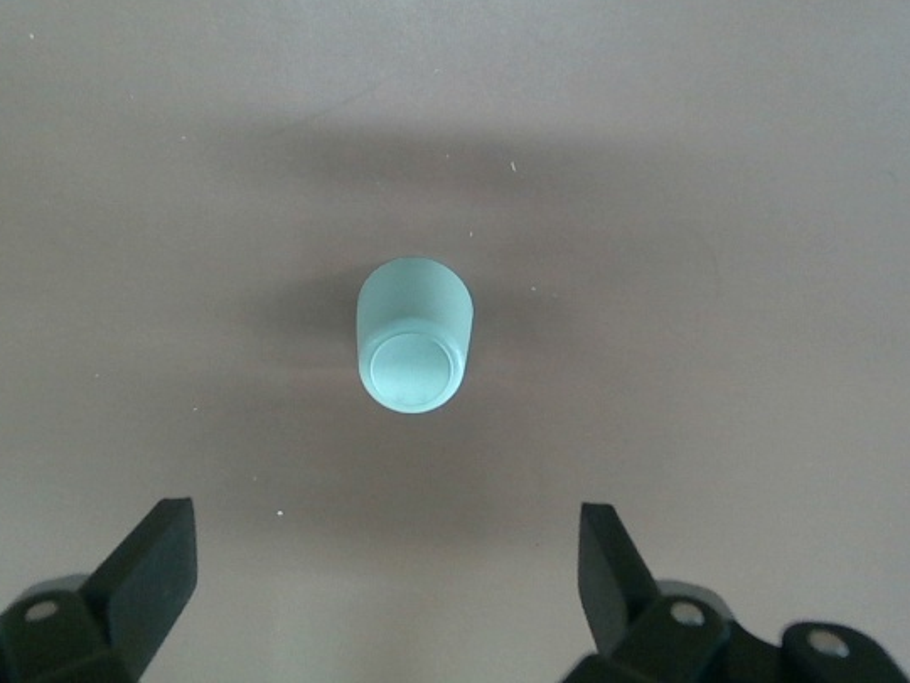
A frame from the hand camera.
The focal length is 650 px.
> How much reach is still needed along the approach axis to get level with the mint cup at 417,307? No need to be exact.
19 cm.
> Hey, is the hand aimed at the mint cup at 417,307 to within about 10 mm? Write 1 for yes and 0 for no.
0
